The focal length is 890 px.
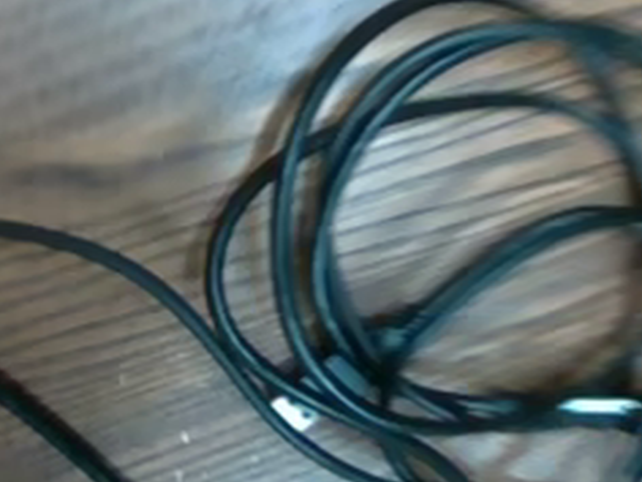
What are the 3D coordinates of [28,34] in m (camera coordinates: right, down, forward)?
(-0.067, -0.048, 0.223)

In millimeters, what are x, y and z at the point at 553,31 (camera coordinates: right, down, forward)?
(64, -58, 239)

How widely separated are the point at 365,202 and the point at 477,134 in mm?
36

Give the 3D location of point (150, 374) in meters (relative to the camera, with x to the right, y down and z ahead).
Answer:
(-0.043, 0.035, 0.238)

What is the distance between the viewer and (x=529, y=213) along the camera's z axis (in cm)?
24.6

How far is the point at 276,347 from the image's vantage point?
24.1cm

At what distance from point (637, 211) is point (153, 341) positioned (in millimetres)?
140

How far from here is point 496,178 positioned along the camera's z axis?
0.244 meters

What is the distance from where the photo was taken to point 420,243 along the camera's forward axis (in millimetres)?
243

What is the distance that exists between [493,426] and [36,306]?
125mm

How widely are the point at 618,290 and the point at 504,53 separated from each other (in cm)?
7.7

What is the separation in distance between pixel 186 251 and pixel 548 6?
0.117m

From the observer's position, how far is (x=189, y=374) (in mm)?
239

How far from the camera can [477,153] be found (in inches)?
9.53

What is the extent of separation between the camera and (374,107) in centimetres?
23.5

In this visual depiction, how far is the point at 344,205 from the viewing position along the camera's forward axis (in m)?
0.239

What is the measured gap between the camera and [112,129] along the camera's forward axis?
9.00 inches

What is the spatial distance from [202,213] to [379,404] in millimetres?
70
